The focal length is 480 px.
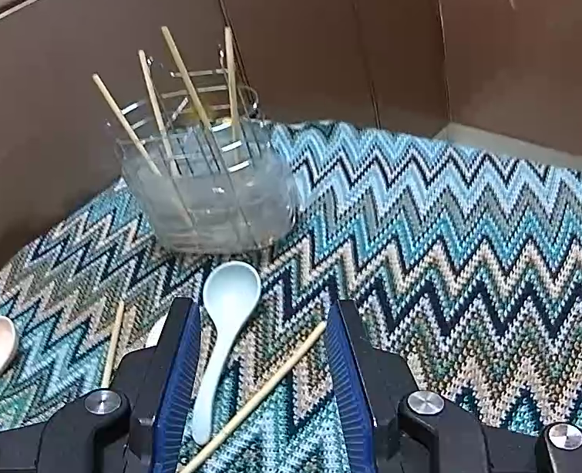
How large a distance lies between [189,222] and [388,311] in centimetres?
19.0

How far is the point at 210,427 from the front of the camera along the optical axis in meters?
0.302

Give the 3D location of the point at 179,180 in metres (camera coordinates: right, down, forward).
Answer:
(-0.092, -0.046, 0.387)

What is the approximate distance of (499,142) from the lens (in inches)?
44.83

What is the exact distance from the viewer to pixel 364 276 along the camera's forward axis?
1.258ft

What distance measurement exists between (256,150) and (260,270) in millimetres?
106

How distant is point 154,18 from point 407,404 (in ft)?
2.004

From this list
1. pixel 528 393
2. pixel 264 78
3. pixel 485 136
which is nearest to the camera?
pixel 528 393

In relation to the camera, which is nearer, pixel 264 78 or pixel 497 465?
pixel 497 465

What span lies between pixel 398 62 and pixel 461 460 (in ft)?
3.341

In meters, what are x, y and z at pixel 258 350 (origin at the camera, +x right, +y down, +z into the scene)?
(-0.024, 0.086, 0.351)

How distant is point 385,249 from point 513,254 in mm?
110

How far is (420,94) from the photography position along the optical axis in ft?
3.540

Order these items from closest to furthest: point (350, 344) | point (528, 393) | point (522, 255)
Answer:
point (350, 344), point (528, 393), point (522, 255)

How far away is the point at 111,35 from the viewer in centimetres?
53.3

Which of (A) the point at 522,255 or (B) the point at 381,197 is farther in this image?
(B) the point at 381,197

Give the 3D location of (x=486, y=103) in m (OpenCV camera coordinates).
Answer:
(0.500, -0.326, 1.100)

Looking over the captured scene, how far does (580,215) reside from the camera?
36.6cm

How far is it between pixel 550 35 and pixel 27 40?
985mm

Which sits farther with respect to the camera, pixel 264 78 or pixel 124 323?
pixel 264 78

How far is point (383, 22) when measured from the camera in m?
0.894

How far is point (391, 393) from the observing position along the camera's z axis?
8.7 cm

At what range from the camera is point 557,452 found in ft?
0.220
